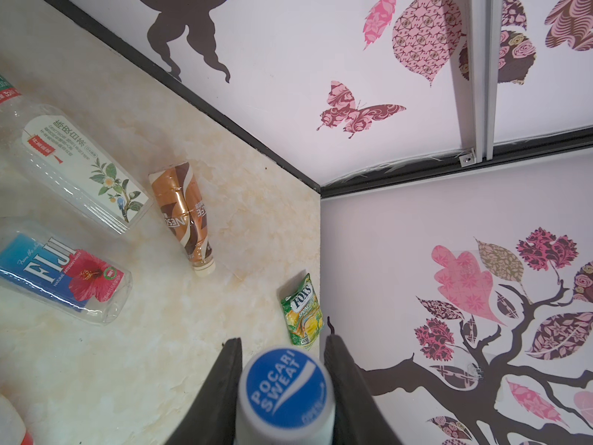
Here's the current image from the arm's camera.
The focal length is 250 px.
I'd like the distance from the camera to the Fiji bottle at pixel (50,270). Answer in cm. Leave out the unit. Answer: 21.4
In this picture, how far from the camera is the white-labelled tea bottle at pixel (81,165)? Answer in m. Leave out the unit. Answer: 0.234
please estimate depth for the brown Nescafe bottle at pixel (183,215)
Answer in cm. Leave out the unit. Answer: 33.2
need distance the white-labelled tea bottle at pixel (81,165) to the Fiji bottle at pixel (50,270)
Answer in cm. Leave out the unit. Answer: 9.7
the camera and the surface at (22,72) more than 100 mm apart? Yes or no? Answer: yes
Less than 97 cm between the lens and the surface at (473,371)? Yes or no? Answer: yes
